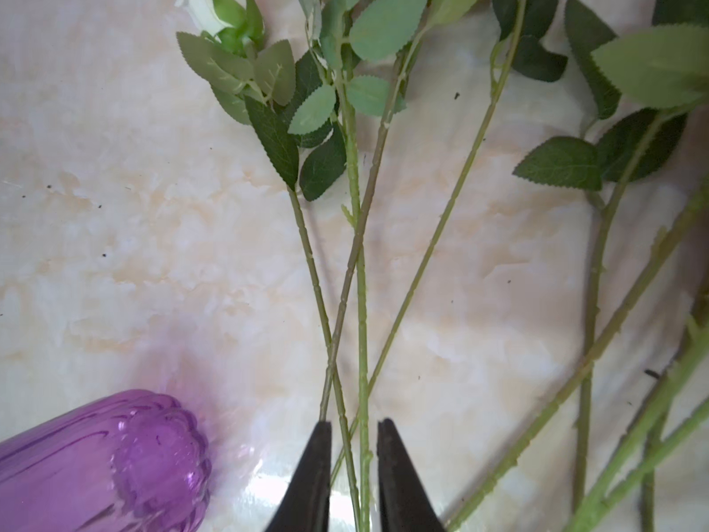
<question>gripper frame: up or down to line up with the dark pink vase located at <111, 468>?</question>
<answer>Move the gripper down.</answer>
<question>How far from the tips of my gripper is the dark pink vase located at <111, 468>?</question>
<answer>Looks like 134 millimeters.</answer>
